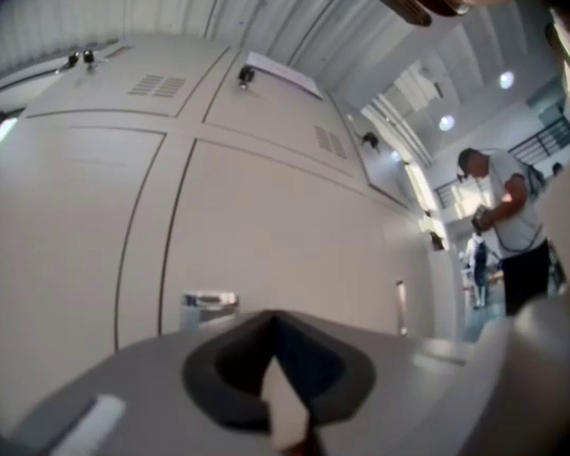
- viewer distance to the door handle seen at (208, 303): 0.098 meters
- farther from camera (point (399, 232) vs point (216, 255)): point (399, 232)
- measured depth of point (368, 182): 0.290 meters
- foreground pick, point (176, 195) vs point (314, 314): point (176, 195)
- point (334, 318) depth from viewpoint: 0.149 meters
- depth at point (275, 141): 0.193 meters
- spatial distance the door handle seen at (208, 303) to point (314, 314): 0.096 meters
